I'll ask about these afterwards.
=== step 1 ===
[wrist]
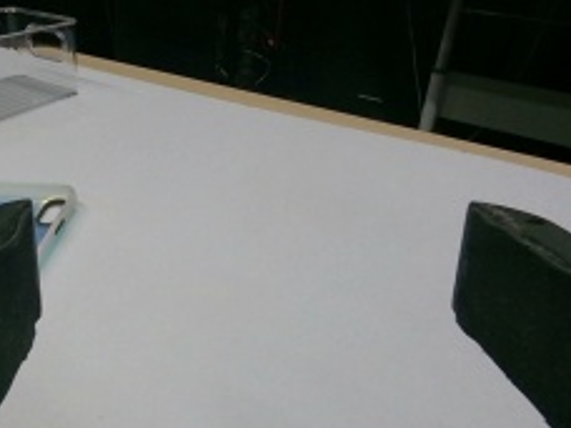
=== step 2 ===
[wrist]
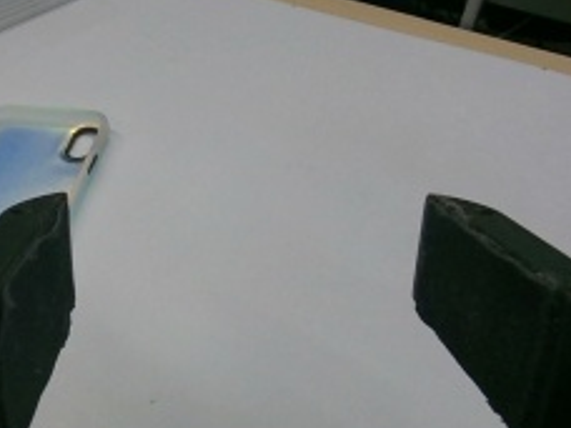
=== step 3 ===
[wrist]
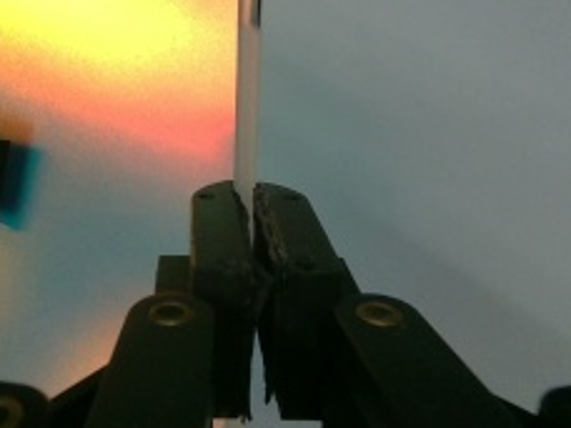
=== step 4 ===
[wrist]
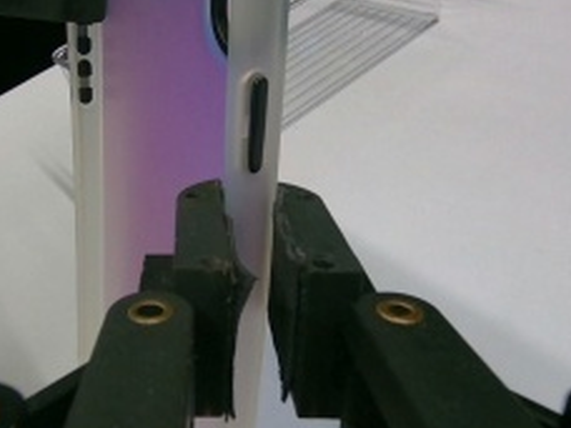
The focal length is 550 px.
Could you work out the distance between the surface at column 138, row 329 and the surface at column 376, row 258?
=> ~20.0 cm
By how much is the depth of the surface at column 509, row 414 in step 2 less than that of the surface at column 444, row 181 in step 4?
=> 20.6 cm
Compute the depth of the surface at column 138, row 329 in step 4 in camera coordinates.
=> ~6.6 cm
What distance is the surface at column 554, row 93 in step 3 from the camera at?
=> ~21.2 cm
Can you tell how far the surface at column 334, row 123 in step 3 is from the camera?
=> ~21.3 cm
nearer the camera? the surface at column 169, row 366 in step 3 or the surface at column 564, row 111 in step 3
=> the surface at column 169, row 366 in step 3
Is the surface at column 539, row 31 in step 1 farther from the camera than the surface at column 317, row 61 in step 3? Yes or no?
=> yes
